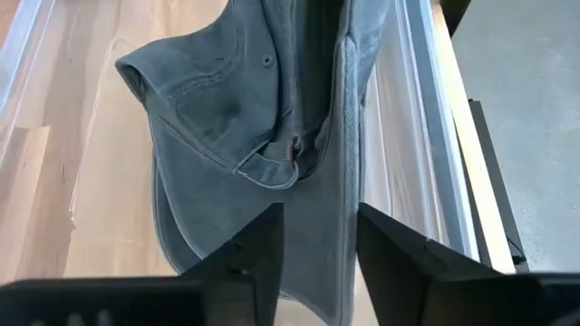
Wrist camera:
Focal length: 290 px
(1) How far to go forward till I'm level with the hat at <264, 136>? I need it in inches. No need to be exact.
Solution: 2 inches
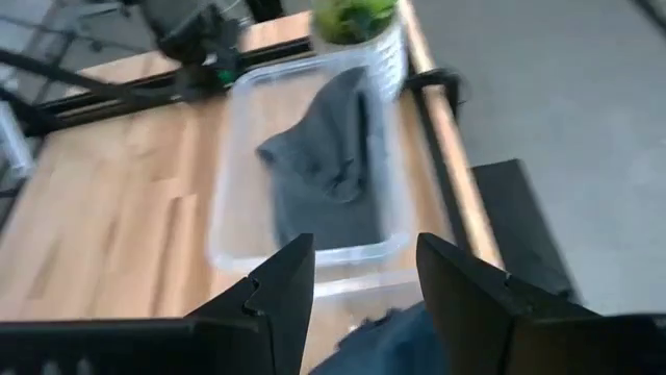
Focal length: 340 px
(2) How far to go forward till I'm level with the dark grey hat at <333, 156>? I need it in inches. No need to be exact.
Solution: 13 inches
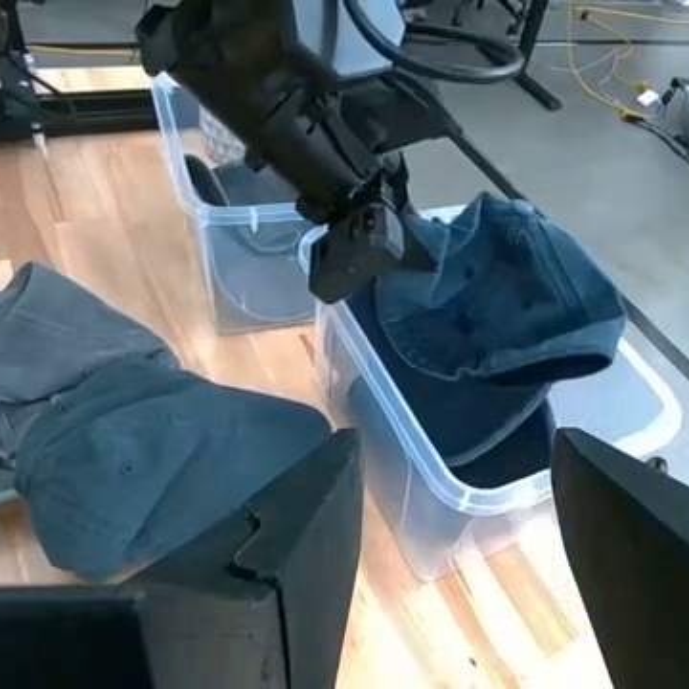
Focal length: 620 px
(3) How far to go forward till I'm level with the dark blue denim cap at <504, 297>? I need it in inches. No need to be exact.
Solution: 13 inches
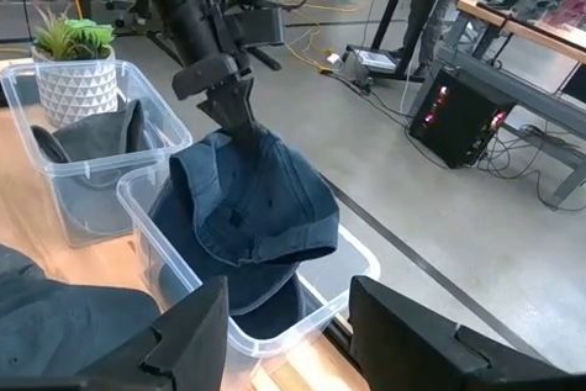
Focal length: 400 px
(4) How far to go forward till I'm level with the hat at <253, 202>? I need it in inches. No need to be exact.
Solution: 13 inches
